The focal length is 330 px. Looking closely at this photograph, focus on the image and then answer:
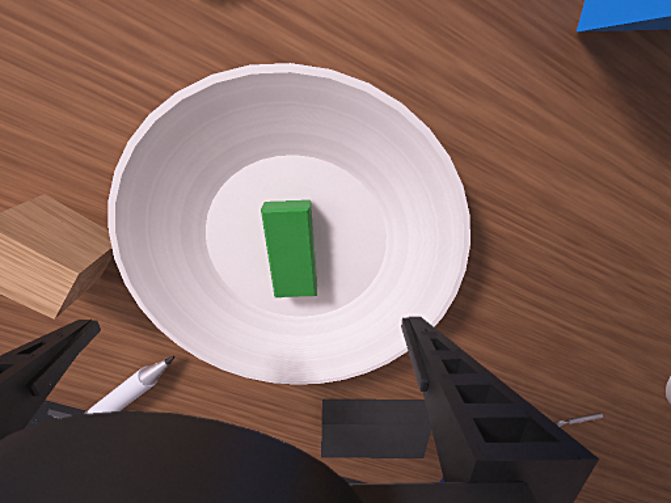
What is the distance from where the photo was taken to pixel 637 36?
141mm

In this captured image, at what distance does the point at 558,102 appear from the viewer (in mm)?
153

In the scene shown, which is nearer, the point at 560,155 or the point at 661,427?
the point at 560,155

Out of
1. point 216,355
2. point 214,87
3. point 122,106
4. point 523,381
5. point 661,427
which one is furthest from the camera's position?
point 661,427

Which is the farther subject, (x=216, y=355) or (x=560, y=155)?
(x=216, y=355)

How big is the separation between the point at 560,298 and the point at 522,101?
12.6cm

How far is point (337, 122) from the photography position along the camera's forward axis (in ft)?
0.467

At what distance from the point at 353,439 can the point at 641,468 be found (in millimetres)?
281

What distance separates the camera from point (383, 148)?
0.148 metres

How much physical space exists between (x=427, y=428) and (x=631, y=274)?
16.4 centimetres

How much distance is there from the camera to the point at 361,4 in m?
0.134

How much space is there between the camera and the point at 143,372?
0.720ft

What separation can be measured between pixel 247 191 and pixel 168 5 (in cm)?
8.0

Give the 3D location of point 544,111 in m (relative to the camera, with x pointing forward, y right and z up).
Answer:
(0.155, 0.098, 0.066)

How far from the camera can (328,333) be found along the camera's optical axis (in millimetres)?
206

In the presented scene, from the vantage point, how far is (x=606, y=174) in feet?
0.556

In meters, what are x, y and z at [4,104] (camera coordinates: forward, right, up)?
(0.150, -0.151, 0.067)
